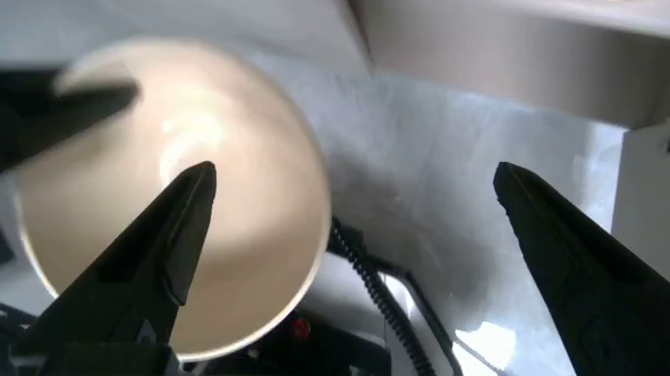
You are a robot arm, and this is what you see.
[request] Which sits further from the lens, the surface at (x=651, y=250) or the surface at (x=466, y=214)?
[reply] surface at (x=466, y=214)
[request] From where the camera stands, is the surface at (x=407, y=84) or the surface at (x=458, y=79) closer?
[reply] surface at (x=458, y=79)
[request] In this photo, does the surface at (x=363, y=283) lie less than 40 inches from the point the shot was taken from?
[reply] yep
